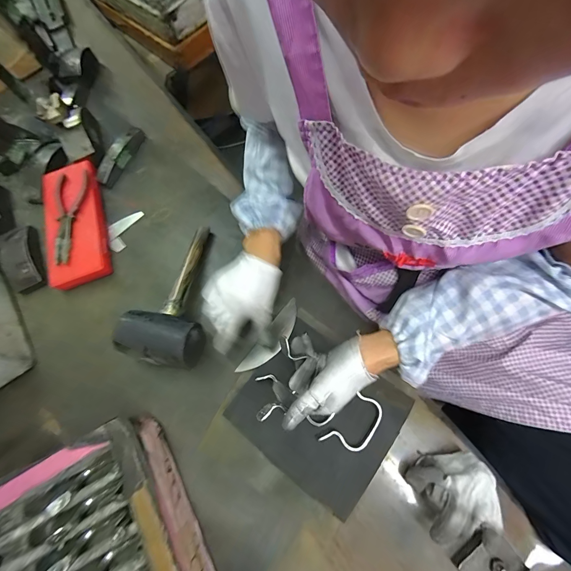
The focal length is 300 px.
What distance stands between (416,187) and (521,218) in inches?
3.54

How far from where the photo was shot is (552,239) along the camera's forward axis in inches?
9.60

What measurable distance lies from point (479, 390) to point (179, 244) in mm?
516

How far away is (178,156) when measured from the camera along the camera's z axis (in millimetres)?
635

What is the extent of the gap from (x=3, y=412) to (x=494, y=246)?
737mm

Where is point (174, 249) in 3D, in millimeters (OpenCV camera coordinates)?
(-197, -63, 538)

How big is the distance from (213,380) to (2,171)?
0.637 m

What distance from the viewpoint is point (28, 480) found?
0.361m

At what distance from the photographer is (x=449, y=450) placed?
392mm

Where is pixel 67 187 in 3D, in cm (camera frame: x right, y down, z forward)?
(-42.1, -18.8, 59.0)

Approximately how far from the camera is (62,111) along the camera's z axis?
58.2cm

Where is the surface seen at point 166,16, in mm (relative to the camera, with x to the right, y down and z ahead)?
(-376, -848, 964)

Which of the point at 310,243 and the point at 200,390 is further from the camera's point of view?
the point at 310,243

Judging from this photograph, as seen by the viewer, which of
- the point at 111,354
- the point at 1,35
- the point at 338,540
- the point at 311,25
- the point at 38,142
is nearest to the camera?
the point at 311,25

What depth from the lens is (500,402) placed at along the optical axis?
1.277 feet

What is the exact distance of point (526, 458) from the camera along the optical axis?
38.3 centimetres

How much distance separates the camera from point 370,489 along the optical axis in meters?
0.387

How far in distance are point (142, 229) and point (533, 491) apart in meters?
0.702

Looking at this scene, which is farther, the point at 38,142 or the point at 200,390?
the point at 38,142

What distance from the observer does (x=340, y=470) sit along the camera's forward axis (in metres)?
0.393

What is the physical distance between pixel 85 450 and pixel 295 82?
45.3 centimetres

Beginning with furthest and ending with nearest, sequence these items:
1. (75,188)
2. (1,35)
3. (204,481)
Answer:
1. (1,35)
2. (75,188)
3. (204,481)

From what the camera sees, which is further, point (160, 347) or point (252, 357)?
point (252, 357)
